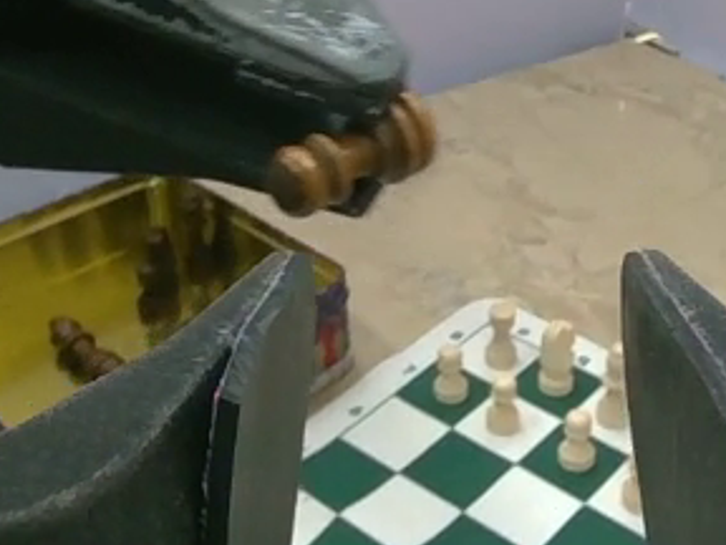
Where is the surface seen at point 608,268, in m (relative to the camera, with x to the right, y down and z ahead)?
(0.142, -0.002, 0.624)

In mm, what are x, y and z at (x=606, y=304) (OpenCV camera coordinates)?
(134, 17, 595)

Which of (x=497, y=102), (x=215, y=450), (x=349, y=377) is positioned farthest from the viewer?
(x=497, y=102)

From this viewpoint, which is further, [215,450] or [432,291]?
[432,291]

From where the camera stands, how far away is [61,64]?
0.196 m

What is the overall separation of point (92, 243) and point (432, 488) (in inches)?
9.75

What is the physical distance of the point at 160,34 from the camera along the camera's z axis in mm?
177

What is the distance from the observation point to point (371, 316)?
0.593 metres

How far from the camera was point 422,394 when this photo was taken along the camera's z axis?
0.537 meters

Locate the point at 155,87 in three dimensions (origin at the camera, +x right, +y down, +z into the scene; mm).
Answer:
(-36, -32, 192)

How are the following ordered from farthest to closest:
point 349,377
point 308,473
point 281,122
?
point 349,377 > point 308,473 > point 281,122

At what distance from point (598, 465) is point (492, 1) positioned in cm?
47.7

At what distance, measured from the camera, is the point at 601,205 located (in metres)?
0.683

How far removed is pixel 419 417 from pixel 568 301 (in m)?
0.122

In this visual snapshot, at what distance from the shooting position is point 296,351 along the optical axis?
134 millimetres

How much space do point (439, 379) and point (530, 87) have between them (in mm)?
369

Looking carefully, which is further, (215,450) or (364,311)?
(364,311)

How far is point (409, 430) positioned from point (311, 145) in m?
0.359

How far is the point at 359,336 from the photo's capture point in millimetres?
580

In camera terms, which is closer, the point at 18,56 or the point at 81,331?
the point at 18,56

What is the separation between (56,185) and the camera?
0.746m

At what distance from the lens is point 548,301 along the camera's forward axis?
59.8 centimetres
